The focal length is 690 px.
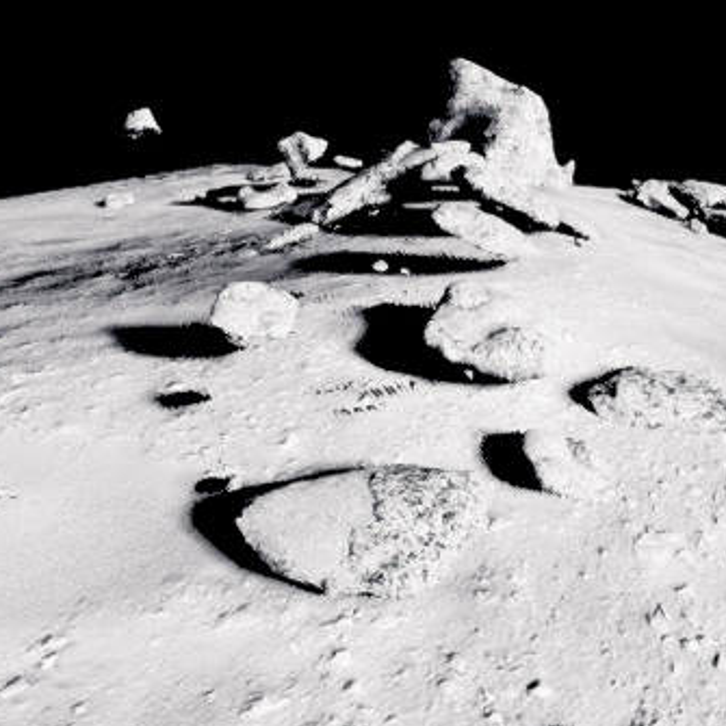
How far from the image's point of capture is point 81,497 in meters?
3.40

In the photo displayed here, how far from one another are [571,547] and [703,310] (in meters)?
3.92

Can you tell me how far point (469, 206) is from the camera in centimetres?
616

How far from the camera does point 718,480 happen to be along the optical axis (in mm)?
3537

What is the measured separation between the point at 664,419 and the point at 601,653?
72.5 inches

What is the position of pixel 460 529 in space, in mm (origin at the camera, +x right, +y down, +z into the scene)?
(434, 717, 2982)

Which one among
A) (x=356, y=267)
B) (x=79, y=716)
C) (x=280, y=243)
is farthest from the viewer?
(x=280, y=243)

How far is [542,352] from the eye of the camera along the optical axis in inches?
161

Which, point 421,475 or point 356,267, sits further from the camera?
point 356,267

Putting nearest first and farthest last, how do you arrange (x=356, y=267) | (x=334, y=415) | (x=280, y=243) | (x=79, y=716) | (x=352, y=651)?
(x=79, y=716)
(x=352, y=651)
(x=334, y=415)
(x=356, y=267)
(x=280, y=243)

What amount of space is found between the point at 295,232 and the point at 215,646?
5894mm

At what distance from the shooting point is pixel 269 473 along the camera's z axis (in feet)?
11.7

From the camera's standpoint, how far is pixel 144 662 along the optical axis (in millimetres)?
2563

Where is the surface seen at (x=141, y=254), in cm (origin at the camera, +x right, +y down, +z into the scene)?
(-244, -124, 825)

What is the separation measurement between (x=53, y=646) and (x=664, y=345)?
14.1 feet

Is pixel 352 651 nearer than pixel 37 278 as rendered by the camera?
Yes

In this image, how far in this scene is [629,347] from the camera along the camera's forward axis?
4907 millimetres

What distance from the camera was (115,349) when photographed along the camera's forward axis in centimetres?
487

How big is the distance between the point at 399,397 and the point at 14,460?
6.57 ft

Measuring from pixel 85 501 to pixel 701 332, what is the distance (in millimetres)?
4698

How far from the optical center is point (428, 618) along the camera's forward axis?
9.05 ft

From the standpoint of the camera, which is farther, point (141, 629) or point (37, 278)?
point (37, 278)

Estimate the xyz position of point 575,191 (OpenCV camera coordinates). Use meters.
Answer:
(4.29, -3.45, 13.37)
